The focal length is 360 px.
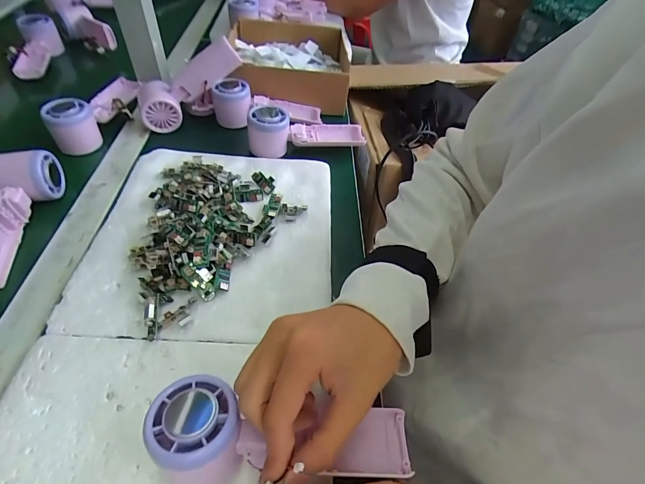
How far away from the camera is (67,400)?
0.27 metres

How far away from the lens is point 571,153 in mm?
196

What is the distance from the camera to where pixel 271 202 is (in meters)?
0.42

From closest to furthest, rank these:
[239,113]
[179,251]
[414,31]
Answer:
[179,251], [239,113], [414,31]

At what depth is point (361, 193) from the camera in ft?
2.11

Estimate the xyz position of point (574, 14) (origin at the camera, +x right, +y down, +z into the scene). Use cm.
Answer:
(128.2, -115.8, 184.5)

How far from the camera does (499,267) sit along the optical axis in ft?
0.82

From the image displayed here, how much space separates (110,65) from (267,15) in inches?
12.55

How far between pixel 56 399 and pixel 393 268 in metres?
0.28

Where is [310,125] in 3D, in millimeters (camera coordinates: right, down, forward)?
(-17, -168, 525)

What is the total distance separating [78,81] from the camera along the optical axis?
699 millimetres

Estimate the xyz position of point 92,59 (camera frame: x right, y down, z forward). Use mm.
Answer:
(-439, -348, 690)

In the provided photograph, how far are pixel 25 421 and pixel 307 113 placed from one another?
50.7 cm

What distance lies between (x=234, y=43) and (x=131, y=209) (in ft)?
1.25

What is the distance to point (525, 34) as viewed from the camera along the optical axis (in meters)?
2.01

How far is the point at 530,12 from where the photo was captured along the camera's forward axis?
2.02 m

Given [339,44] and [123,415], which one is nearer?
[123,415]

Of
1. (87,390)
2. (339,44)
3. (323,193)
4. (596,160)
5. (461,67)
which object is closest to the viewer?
(596,160)

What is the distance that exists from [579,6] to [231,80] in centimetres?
215.1

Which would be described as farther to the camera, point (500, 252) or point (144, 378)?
point (144, 378)

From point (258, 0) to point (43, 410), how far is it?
727mm

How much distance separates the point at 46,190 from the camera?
0.40m
